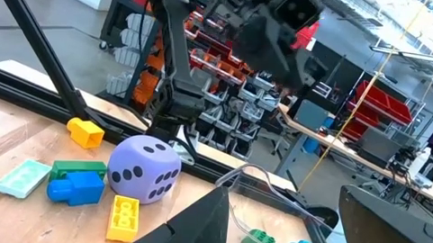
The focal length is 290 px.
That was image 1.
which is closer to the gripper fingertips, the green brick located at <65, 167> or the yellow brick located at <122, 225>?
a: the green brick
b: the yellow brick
b: the yellow brick
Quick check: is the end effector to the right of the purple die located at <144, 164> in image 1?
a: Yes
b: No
a: Yes
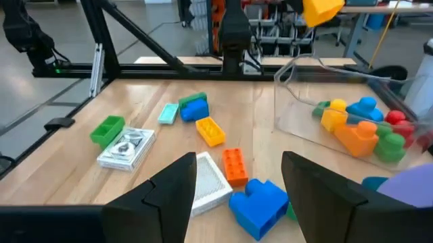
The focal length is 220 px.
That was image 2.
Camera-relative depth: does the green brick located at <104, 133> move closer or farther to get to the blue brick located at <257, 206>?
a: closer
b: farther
a: closer
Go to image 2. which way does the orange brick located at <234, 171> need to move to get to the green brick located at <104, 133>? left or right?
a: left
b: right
a: left
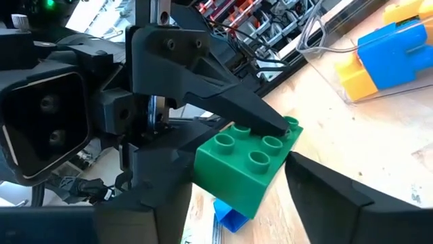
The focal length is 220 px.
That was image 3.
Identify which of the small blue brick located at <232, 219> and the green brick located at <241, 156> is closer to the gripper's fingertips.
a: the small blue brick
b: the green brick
b: the green brick
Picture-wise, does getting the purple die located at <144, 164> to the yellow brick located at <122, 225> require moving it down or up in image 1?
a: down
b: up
a: down
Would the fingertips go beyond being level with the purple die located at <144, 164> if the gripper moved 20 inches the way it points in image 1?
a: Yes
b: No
a: Yes
